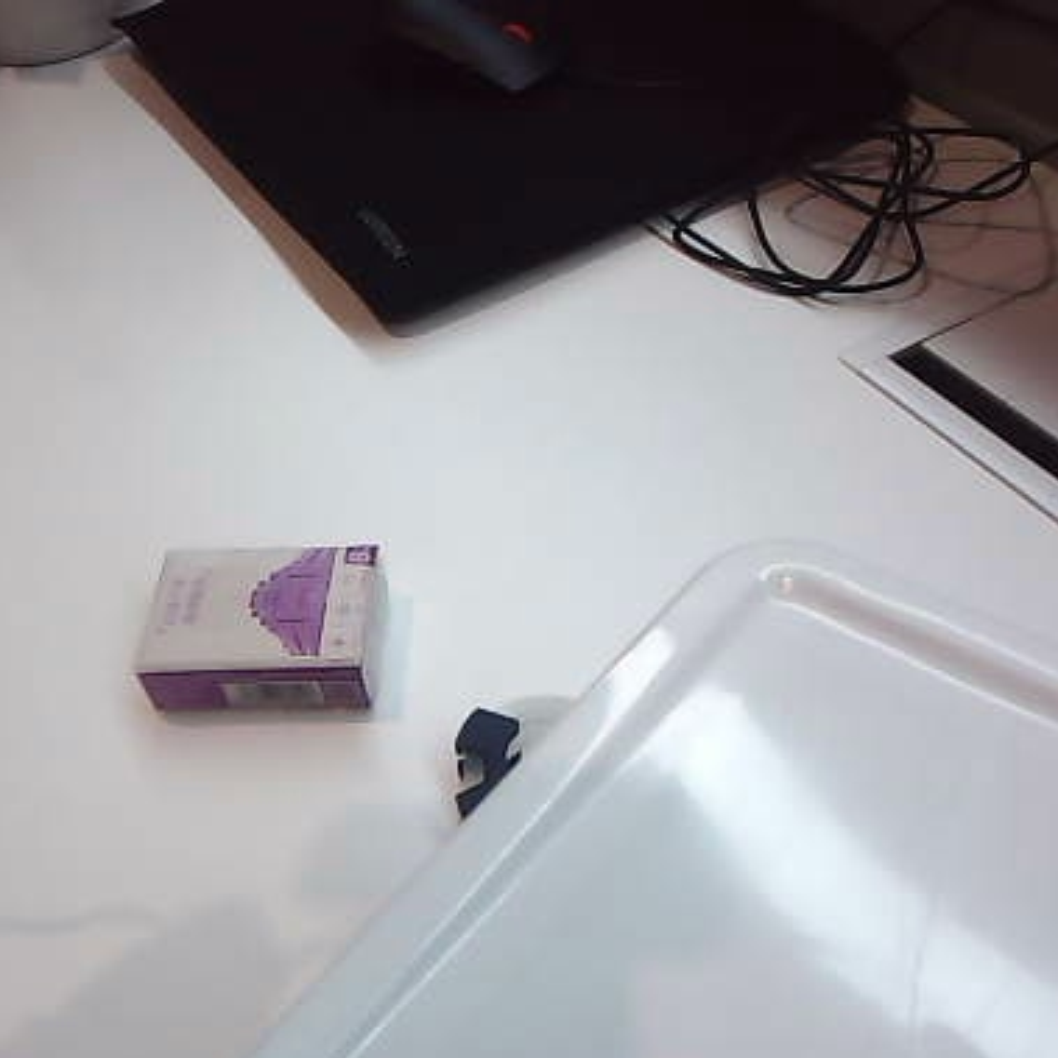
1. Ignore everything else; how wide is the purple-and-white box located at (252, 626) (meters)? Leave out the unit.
0.053
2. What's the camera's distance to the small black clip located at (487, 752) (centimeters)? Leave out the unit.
37.6
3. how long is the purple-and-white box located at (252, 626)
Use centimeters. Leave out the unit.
7.6
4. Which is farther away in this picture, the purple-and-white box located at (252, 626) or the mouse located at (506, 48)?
mouse
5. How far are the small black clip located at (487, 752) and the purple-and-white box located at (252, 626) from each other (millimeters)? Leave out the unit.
87
